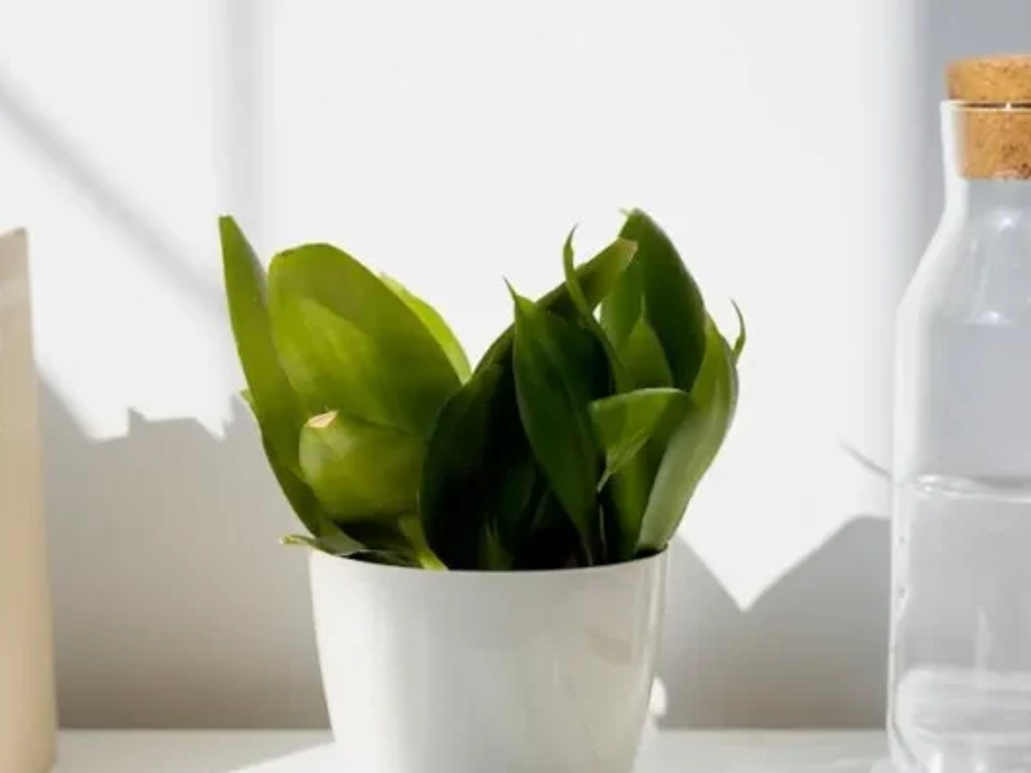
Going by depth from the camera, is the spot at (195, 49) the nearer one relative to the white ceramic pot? No
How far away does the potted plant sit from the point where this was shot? About 968 mm
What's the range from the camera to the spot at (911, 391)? About 1095 mm
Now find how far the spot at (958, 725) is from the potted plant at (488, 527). About 235 mm
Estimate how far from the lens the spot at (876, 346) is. About 1161 mm
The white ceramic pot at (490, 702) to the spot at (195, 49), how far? About 336 mm
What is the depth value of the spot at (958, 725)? About 1085 mm
